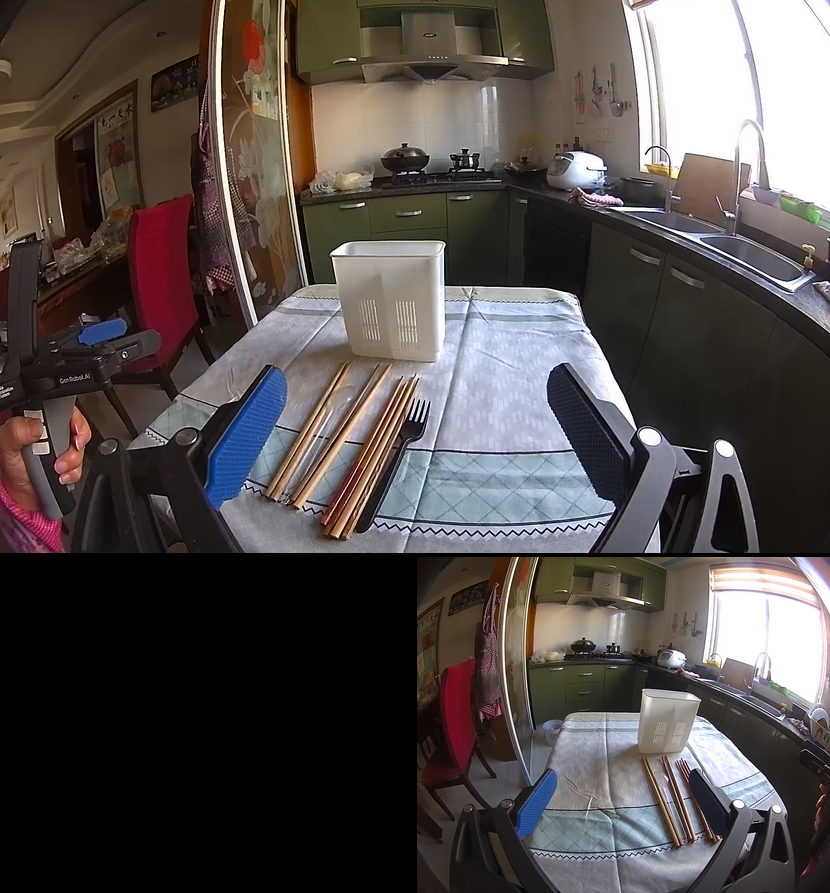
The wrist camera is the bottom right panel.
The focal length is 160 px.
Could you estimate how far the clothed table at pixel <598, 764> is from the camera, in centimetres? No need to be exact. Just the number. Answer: 36
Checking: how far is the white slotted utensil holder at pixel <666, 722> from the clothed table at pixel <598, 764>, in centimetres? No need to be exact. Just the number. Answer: 19
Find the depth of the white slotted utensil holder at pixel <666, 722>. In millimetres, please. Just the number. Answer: 373
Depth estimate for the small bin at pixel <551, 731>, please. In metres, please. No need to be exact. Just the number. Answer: 1.46
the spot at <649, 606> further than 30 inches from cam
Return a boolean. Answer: true
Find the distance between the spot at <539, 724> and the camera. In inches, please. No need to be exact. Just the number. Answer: 69
